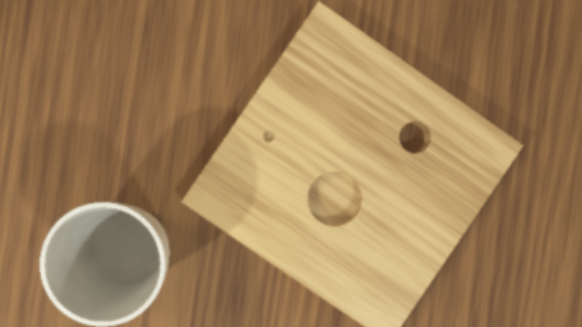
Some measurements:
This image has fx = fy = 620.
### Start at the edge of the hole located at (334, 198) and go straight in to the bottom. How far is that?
0.010 meters.

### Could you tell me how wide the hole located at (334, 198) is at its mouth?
0.033 meters.

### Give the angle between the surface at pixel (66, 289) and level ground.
87°.

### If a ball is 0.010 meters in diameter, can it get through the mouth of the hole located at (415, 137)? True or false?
True.

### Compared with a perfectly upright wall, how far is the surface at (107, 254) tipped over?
90°.

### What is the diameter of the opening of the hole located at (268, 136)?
0.007 meters.

